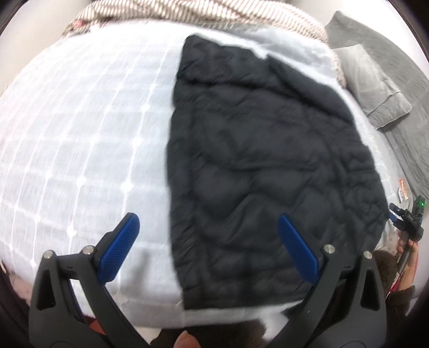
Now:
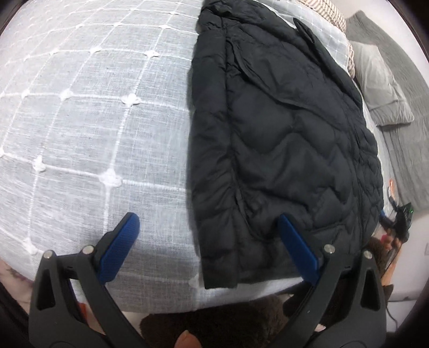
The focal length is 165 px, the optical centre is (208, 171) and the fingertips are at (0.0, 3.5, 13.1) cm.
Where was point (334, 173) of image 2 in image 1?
[301, 217]
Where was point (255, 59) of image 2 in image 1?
[216, 133]
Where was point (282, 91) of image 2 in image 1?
[242, 157]
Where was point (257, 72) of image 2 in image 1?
[217, 146]
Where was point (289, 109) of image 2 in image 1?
[248, 172]
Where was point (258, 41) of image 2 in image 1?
[225, 103]
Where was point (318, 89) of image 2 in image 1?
[286, 136]
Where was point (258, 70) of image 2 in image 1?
[218, 144]
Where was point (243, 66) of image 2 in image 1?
[204, 145]
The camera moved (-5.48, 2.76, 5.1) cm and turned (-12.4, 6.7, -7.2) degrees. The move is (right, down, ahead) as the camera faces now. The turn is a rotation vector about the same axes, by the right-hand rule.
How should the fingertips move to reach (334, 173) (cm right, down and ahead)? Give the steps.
Match in image 1: (301, 217)
Lens distortion: too large to triangulate
Depth: about 14.3 cm
Right of the camera: about 14.0 cm
Down from the camera: about 0.3 cm
From the fingertips = (right, down, depth) - fingertips = (14.0, 0.3, 14.3) - (0.0, 3.5, 13.1) = (14.0, -3.2, 1.2) cm
If I closed now, would that point be between the fingertips? no
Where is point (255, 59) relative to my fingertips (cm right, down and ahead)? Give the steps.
Match in image 1: (216, 133)
Lens distortion: too large to triangulate
Depth: about 14.4 cm
Right of the camera: about 5.1 cm
Down from the camera: about -12.1 cm
From the fingertips = (right, down, depth) - fingertips = (5.1, -12.1, 14.4) - (0.0, 3.5, 13.1) = (5.1, -15.6, 1.3) cm
If I closed now, would that point be between the fingertips? no
